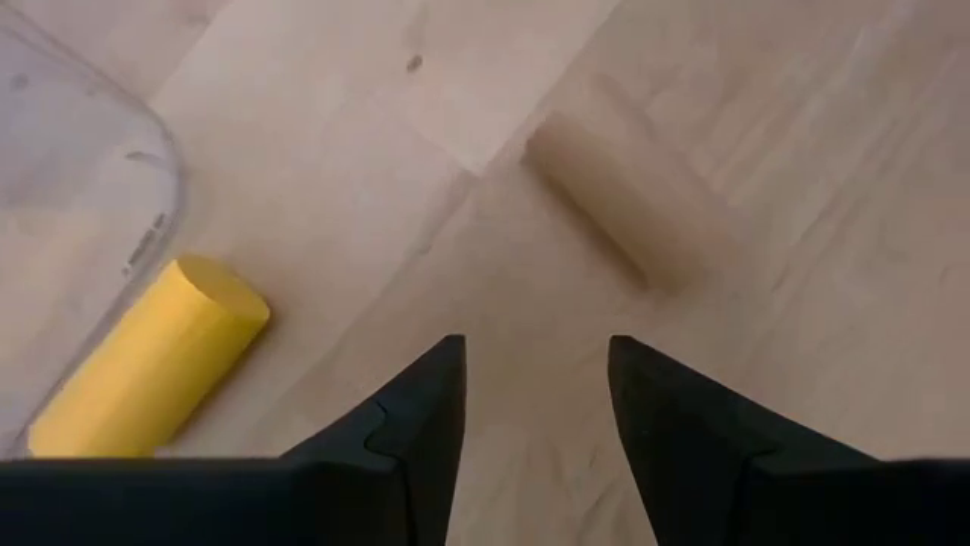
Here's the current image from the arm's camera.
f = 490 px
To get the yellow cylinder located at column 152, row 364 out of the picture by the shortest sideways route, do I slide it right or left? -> left
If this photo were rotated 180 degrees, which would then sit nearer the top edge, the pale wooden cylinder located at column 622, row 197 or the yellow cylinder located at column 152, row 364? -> the yellow cylinder
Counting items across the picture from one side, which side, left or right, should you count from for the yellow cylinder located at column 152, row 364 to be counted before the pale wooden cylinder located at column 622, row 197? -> left
